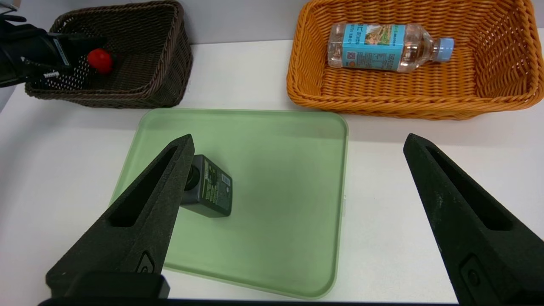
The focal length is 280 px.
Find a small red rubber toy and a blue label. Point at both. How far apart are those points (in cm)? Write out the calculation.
Small red rubber toy: at (99, 58), depth ~ 56.7 cm
Blue label: at (372, 43), depth ~ 39.7 cm
Gap across the image ~ 50.7 cm
Depth gap = 56.7 - 39.7 = 17.0 cm
Distance = sqrt(gap across the image**2 + depth gap**2) = sqrt(50.7**2 + 17.0**2) = 53.5 cm
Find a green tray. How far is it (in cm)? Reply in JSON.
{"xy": [265, 249], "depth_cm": 38.7}
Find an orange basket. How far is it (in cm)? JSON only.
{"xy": [488, 82], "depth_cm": 37.7}
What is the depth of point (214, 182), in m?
0.366
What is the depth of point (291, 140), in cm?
44.2
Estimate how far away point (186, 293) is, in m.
0.391
